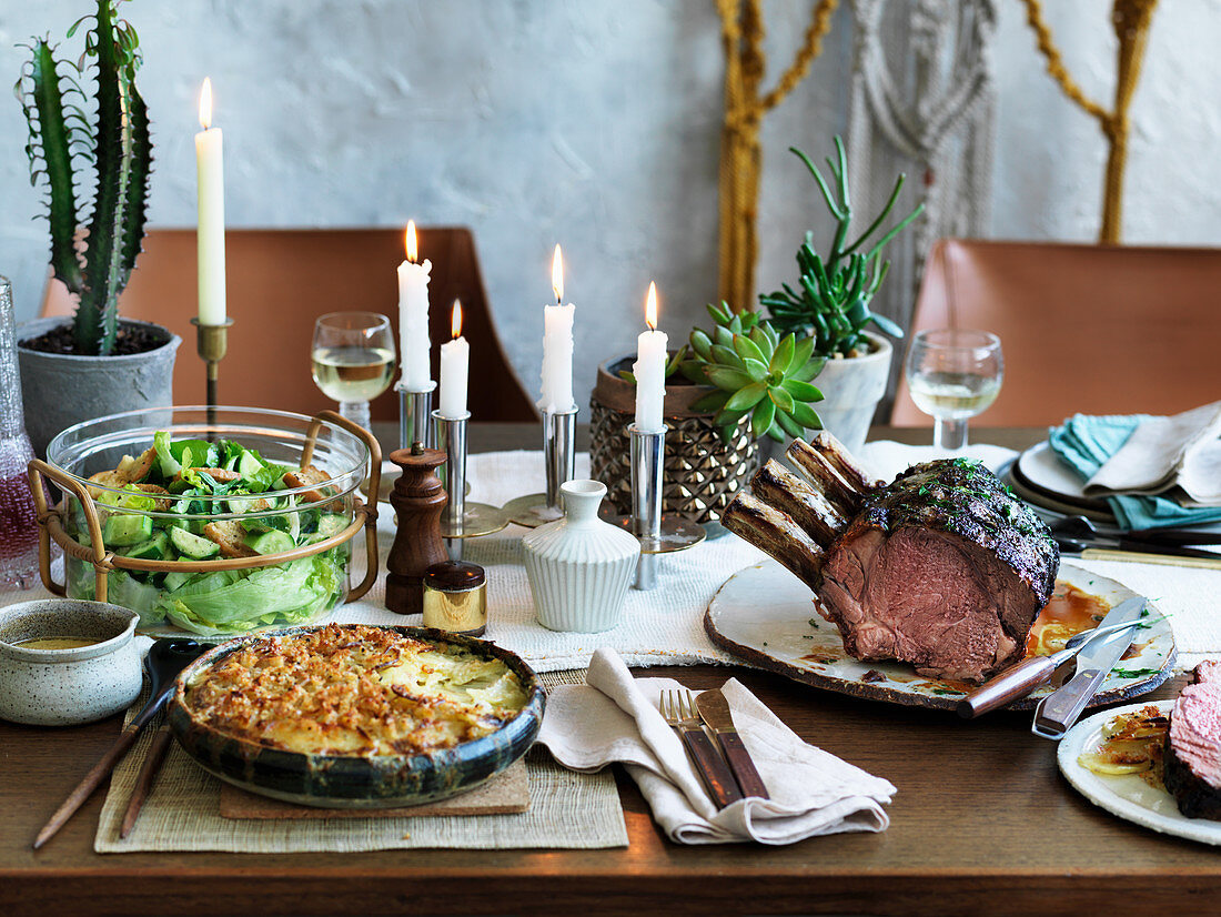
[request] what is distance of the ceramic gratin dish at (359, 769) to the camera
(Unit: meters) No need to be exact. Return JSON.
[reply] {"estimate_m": 1.3}
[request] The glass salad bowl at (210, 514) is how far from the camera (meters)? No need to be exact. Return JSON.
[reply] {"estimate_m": 1.5}
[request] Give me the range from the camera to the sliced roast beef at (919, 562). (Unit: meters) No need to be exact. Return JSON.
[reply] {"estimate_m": 1.5}
